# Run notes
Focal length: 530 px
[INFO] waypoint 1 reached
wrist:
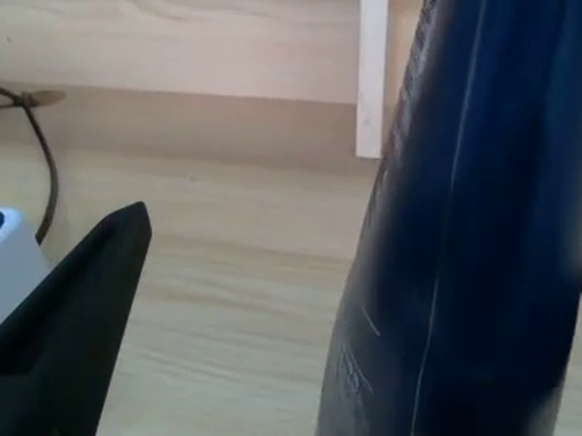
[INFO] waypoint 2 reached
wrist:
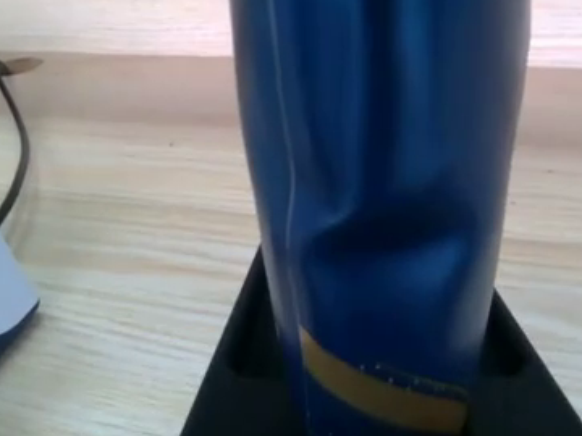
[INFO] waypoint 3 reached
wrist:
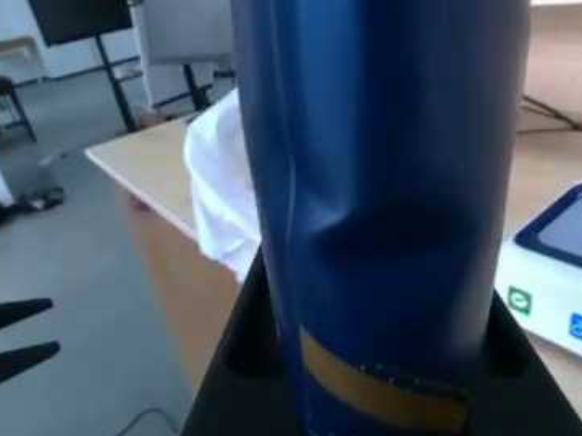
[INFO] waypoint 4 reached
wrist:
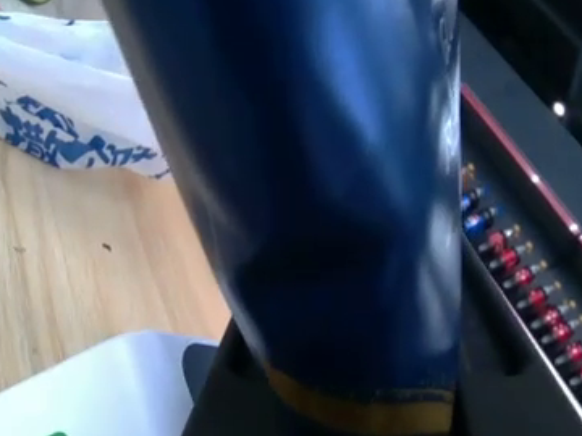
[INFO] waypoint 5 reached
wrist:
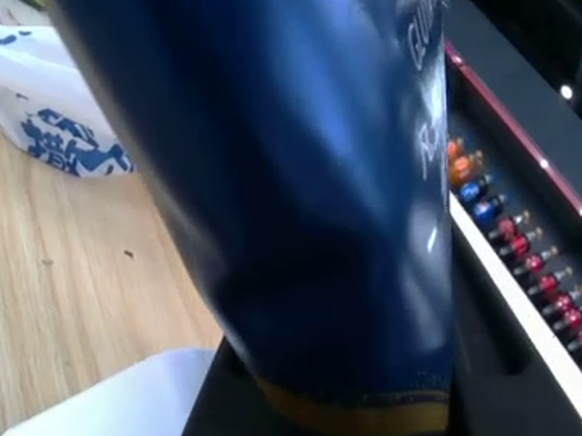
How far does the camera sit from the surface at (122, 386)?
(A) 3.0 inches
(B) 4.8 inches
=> B
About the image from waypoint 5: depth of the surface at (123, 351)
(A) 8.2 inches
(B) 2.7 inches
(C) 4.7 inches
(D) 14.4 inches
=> A
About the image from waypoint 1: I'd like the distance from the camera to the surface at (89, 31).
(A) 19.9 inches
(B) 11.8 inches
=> A
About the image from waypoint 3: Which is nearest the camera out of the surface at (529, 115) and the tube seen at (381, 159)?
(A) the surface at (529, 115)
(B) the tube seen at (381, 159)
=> B
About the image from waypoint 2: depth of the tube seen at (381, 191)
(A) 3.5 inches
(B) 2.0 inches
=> B
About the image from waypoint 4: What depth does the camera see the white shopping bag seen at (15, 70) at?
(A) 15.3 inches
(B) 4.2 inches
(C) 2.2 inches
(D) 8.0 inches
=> D
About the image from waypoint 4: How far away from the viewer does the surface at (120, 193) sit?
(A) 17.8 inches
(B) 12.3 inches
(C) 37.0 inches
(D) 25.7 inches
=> B
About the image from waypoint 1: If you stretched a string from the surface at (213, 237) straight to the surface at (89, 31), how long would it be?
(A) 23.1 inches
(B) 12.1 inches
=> B
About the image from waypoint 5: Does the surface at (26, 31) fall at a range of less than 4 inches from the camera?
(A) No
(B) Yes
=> A
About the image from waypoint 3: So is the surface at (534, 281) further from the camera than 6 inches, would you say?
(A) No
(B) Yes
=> B
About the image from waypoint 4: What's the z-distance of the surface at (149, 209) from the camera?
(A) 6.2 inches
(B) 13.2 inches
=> B
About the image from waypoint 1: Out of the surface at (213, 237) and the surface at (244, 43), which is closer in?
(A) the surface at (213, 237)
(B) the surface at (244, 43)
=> A
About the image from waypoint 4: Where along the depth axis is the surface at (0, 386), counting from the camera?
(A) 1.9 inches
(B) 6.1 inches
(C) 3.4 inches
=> B
